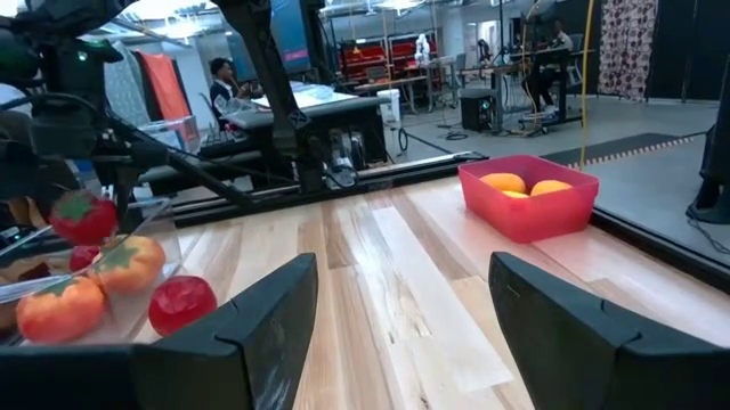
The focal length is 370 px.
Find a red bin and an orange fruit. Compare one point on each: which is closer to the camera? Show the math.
Red bin: at (541, 216), depth ~ 46.8 cm
Orange fruit: at (505, 181), depth ~ 57.4 cm
Compare the depths: 46.8 < 57.4
Answer: red bin
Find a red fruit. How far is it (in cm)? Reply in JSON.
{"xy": [184, 297], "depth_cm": 37.6}
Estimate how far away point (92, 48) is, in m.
0.42
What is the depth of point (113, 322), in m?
0.43
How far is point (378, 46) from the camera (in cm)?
491.1
